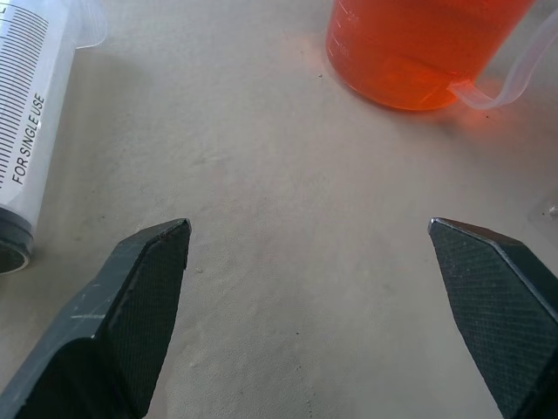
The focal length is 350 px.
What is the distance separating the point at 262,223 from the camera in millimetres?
133

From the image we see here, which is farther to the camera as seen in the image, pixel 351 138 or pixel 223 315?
pixel 351 138

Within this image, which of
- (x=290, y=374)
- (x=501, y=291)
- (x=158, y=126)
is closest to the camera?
(x=501, y=291)

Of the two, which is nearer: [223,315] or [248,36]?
[223,315]

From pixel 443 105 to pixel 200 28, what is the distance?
0.140 meters

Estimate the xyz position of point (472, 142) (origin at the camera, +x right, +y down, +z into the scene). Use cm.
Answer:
(9.6, -3.4, 16.8)

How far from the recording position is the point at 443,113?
17.9cm

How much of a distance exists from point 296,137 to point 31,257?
0.112 meters

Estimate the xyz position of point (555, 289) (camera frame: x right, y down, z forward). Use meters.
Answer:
(0.050, 0.014, 0.062)

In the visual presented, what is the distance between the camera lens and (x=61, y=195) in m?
0.125

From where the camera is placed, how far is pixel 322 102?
6.85 inches

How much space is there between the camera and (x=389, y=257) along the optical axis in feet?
0.427

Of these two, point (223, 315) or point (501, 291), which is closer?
point (501, 291)

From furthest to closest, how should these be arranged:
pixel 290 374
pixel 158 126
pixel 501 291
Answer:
pixel 158 126
pixel 290 374
pixel 501 291

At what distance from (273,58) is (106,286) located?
0.160 m

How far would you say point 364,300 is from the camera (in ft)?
0.394

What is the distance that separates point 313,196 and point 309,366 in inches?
2.55

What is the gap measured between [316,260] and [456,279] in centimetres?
5.1

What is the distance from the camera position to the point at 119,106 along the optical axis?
15.4 cm

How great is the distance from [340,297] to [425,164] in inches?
3.13

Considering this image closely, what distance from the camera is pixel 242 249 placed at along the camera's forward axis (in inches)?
4.96

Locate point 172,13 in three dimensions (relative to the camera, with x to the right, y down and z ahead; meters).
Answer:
(-0.061, -0.114, 0.196)

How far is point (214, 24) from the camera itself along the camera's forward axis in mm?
196
